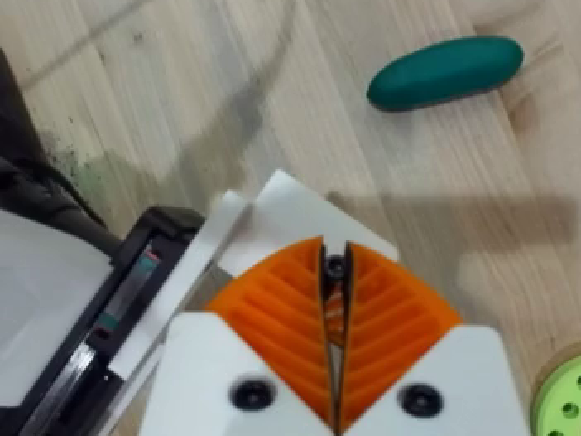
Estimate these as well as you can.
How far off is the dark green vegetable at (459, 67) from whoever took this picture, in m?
0.350m
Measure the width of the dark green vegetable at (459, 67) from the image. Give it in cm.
3.2cm
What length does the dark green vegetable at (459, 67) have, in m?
0.091m
